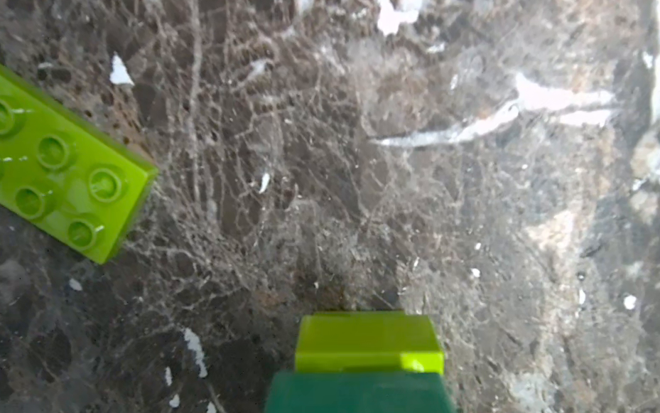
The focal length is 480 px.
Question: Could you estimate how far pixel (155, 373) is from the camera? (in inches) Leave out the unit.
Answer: 7

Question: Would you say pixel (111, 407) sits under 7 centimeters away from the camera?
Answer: no

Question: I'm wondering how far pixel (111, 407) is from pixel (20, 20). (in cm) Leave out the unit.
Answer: 12

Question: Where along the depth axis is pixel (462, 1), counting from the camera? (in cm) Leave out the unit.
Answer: 14

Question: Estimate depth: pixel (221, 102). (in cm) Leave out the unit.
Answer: 15

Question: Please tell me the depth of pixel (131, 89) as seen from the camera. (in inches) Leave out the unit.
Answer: 6

